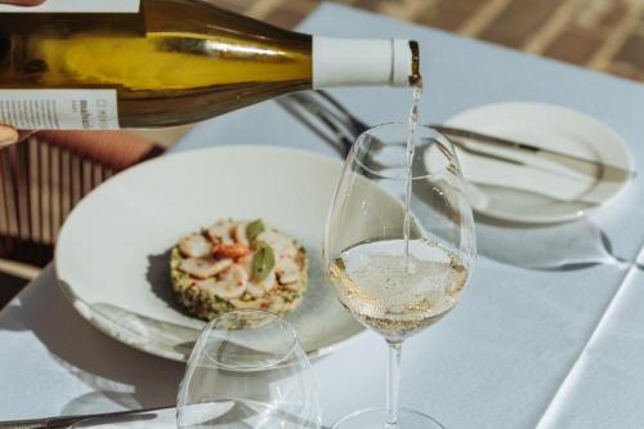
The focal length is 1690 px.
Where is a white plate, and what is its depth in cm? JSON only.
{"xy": [179, 208], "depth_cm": 129.6}
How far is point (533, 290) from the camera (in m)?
1.226
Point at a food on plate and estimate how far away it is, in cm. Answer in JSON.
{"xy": [238, 269], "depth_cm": 119.3}
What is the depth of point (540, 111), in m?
1.388
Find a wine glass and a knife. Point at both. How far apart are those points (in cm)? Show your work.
Wine glass: at (398, 246), depth: about 108.2 cm
Knife: at (545, 153), depth: about 135.2 cm
Difference in the image plane: about 14.7 cm
Depth difference = 135.2 - 108.2 = 27.0 cm
Distance = sqrt(difference in the image plane^2 + depth difference^2) = sqrt(14.7^2 + 27.0^2) = 30.7 cm
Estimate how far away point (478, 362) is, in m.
1.167
